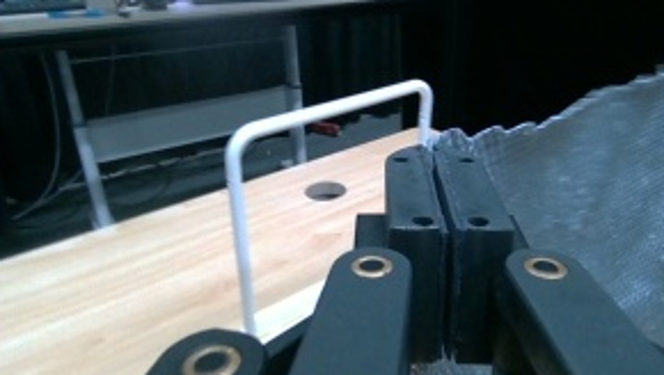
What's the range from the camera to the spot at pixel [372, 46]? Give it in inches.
It's about 98.8 in away.
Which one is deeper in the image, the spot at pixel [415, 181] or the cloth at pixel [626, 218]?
The cloth at pixel [626, 218] is more distant.
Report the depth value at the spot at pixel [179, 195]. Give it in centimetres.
The camera is 193.5 cm from the spot at pixel [179, 195].
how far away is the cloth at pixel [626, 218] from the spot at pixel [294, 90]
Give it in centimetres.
Straight line: 178.8 cm.
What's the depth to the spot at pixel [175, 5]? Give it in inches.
Depth: 54.1 in.
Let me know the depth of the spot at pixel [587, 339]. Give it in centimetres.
Its depth is about 5.5 cm.
